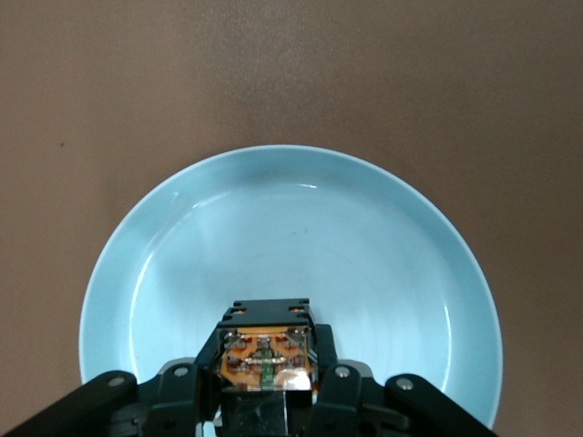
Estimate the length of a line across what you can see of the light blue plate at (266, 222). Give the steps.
Actual size ≈ 17.0 cm
Opposite edges: (102, 253), (490, 296)
Size in the image = √((490 − 102)² + (296 − 253)²) = 390 px
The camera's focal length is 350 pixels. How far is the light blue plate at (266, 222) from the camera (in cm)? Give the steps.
Depth = focal length × actual size ÷ size in the image = 350 × 17.0 ÷ 390 = 15.3 cm
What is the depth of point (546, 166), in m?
0.161
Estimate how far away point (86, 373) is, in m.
0.162
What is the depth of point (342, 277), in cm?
16.4
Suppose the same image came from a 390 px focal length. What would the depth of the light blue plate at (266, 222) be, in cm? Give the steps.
Depth = focal length × actual size ÷ size in the image = 390 × 17.0 ÷ 390 = 17.0 cm
